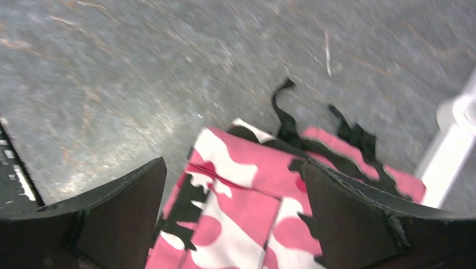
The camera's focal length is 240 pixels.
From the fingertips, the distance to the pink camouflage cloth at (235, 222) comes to 11.6 centimetres.
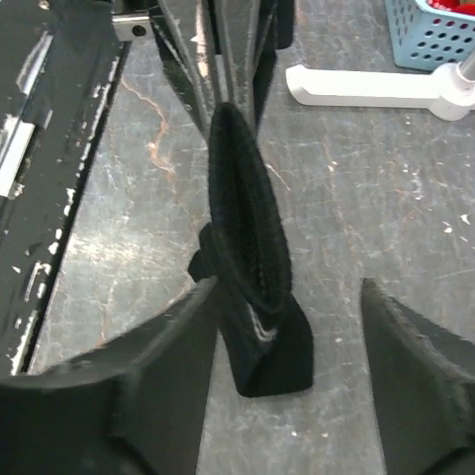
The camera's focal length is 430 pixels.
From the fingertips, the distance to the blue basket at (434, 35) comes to 39.1 centimetres.
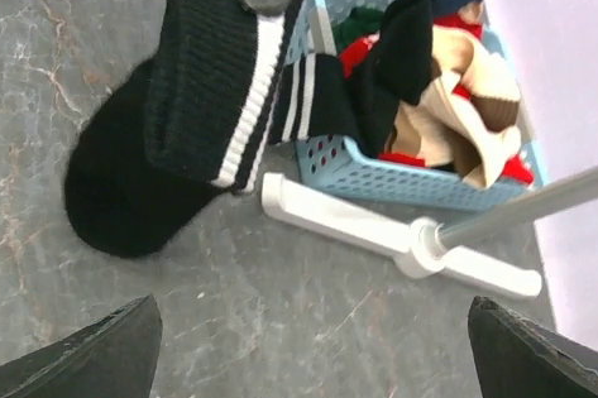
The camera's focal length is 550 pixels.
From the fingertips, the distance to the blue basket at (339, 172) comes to 31.2 centimetres.
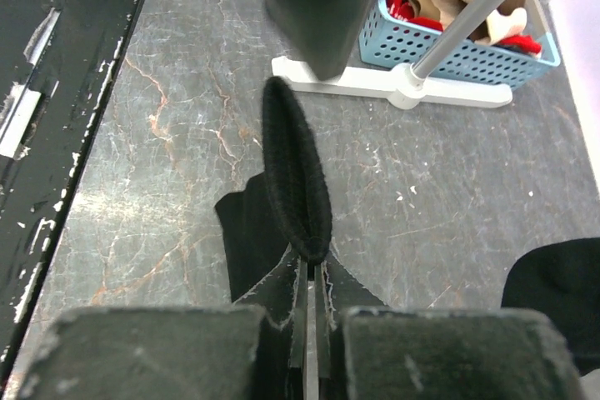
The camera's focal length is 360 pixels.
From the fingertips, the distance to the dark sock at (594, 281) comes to 14.7 centimetres.
